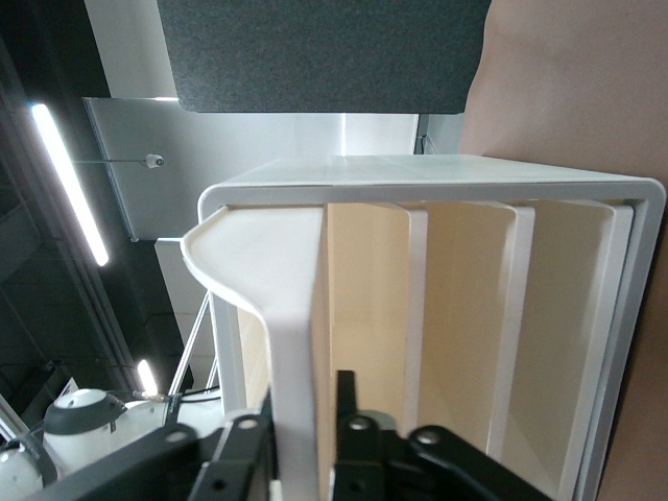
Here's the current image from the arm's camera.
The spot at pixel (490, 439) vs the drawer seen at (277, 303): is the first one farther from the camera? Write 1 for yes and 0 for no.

1

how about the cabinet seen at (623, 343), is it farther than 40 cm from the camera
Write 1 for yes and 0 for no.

0

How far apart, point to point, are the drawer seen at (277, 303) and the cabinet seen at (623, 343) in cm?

27.8 cm

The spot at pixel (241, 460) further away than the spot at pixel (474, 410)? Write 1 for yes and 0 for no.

0

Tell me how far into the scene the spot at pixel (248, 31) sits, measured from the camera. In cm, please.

232.8 cm

